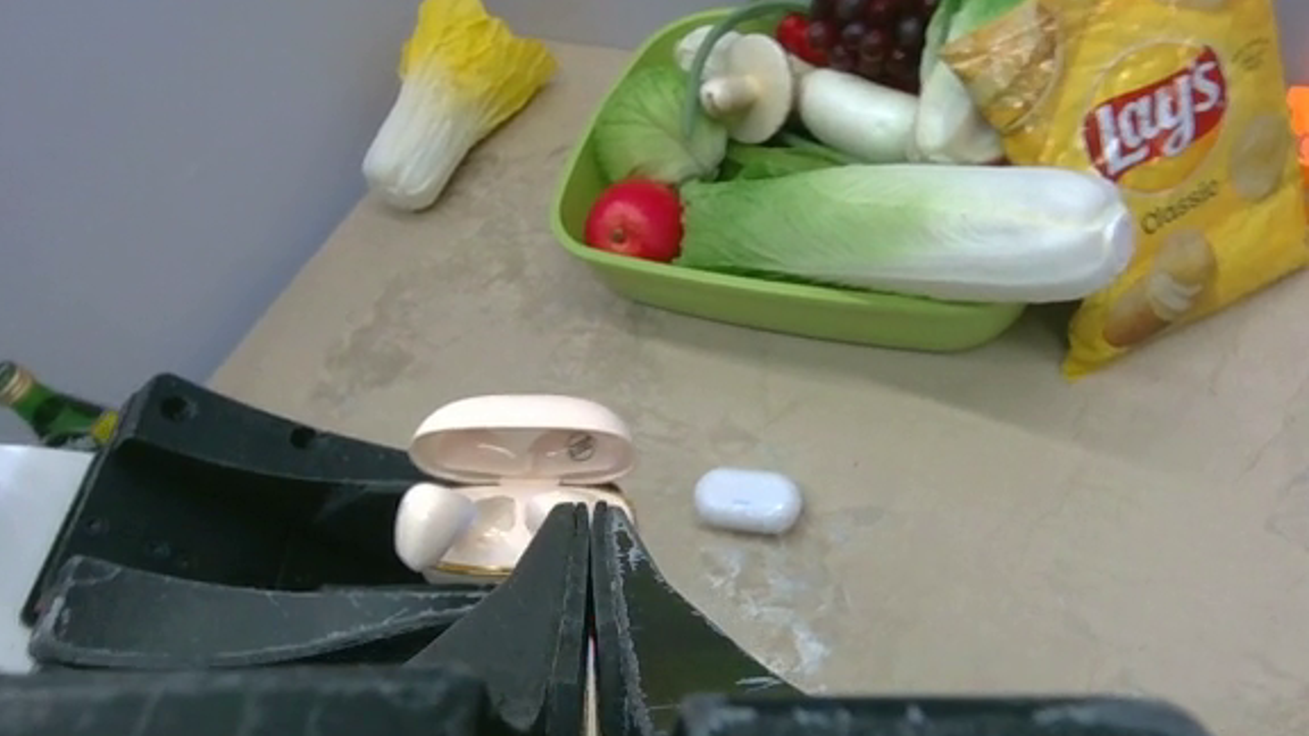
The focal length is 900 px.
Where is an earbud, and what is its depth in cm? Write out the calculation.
Pixel: (432, 516)
Endpoints: (397, 553), (456, 490)
Size in pixels = √((456 - 397)² + (553 - 490)²) = 86 px
True size ≈ 1.9 cm
Distance = focal length × true size / size in pixels = 900 × 1.9 / 86 = 19.9 cm
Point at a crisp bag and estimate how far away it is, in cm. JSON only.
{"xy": [1135, 73], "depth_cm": 48.4}
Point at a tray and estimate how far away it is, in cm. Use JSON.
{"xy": [826, 312], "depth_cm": 57.5}
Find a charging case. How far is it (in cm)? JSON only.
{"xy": [519, 453], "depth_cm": 20.6}
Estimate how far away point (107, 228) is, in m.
0.713
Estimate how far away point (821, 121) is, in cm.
64.5
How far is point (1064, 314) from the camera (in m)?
0.580
